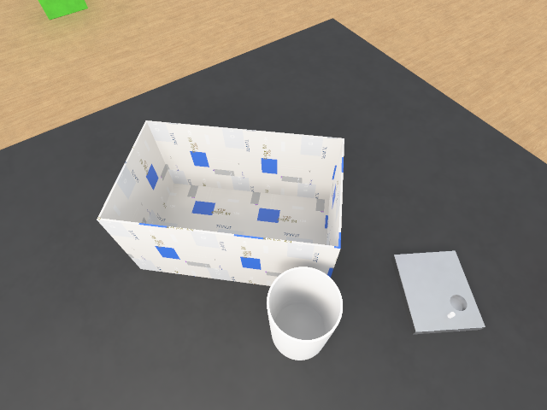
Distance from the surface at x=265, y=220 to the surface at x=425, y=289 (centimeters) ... 27.7
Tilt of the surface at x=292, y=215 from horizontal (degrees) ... 0
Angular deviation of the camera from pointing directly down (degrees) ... 33
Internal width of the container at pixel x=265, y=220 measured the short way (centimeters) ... 17.2
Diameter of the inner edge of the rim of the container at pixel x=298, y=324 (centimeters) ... 8.1
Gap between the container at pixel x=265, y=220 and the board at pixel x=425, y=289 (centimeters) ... 10.4
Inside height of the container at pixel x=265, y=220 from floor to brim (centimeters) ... 15.6
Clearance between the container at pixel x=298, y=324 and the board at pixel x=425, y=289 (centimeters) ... 12.2
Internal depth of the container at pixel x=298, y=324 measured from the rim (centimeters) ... 13.3
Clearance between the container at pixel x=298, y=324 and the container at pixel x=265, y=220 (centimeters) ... 1.8
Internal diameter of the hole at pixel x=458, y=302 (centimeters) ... 2.4
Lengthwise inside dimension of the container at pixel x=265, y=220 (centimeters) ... 29.5
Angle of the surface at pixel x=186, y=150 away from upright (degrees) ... 0
